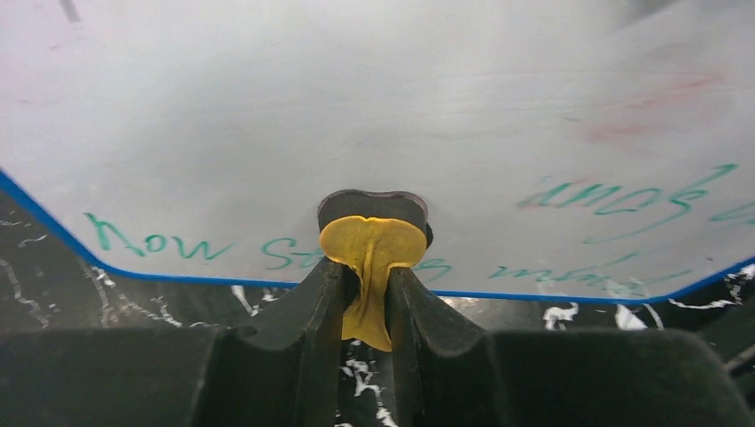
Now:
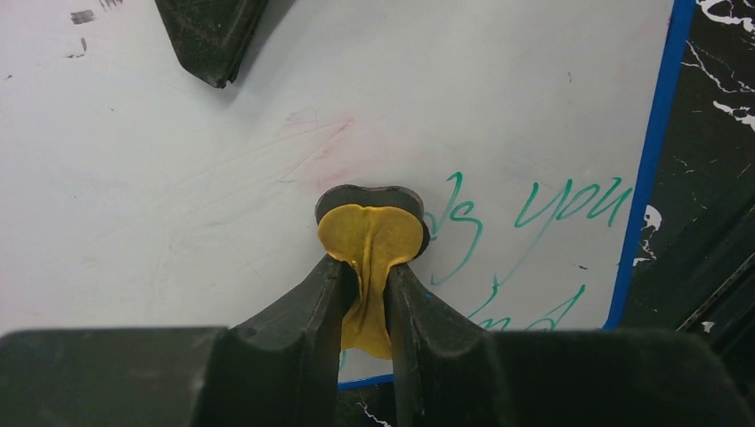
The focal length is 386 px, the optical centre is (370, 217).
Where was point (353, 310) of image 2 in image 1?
moved
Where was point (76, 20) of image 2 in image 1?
moved
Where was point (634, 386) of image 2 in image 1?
on the gripper
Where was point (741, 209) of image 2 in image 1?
out of view
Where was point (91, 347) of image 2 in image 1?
on the gripper
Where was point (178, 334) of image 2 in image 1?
on the gripper
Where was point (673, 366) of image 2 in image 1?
on the gripper
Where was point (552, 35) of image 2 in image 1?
out of view
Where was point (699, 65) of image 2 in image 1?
out of view
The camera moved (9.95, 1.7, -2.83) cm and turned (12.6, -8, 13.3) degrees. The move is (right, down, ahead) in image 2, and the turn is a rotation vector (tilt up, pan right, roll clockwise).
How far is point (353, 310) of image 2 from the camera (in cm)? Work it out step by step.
In image 1: it moved, so can't triangulate
Depth ≈ 13.6 cm
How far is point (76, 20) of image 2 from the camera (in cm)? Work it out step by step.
In image 1: it moved, so can't triangulate
Depth ≈ 10.5 cm
